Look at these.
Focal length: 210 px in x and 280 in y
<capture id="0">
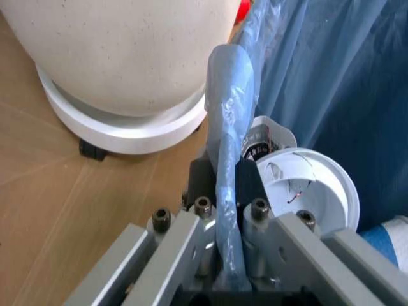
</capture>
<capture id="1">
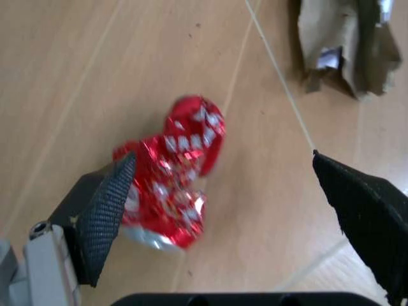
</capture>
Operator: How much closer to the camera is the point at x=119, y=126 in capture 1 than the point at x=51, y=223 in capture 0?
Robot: 17.2 cm
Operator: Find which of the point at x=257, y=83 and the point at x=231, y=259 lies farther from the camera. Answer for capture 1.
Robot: the point at x=257, y=83
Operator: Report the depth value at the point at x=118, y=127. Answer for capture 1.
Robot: about 24.2 cm
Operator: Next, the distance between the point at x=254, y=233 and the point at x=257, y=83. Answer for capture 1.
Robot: about 14.0 cm
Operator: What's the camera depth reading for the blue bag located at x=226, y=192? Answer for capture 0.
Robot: about 9.7 cm
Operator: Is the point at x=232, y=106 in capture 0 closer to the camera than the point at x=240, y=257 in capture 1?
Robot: yes
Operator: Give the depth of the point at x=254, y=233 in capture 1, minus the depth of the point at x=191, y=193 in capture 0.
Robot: 13.2 cm
